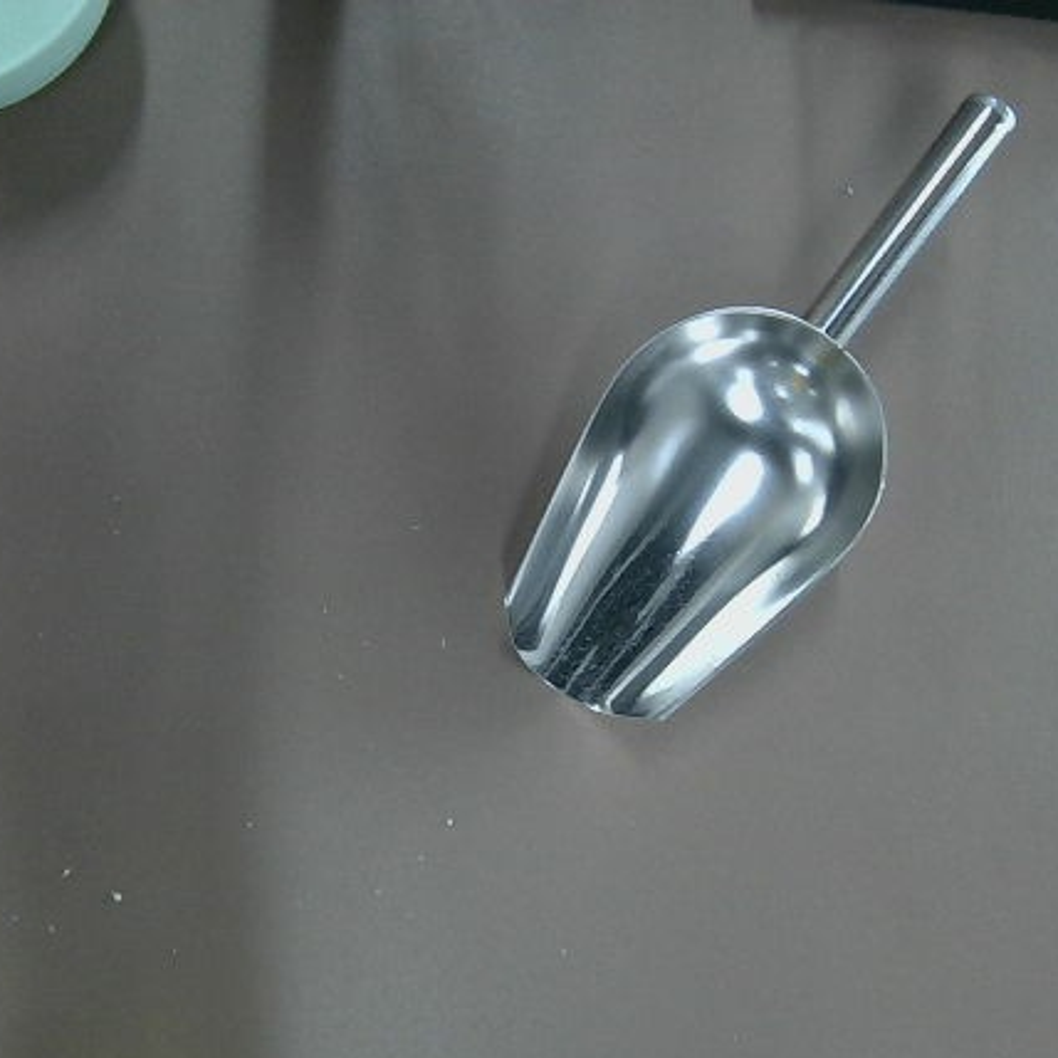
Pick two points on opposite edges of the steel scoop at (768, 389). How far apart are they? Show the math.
Real size ~ 8.4 cm
Endpoints: (661, 333), (884, 451)
Size in the image = sqrt((884 - 661)**2 + (451 - 333)**2) = 252 px
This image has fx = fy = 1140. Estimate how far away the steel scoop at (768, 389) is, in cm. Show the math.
Distance = focal length * real size / size in the image = 1140 * 8.4 / 252 = 38.0 cm
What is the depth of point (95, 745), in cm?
39.7
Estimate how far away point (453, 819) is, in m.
0.404
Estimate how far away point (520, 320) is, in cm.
41.2
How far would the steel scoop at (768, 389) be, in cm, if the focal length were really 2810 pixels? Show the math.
Distance = focal length * real size / size in the image = 2810 * 8.4 / 252 = 93.7 cm
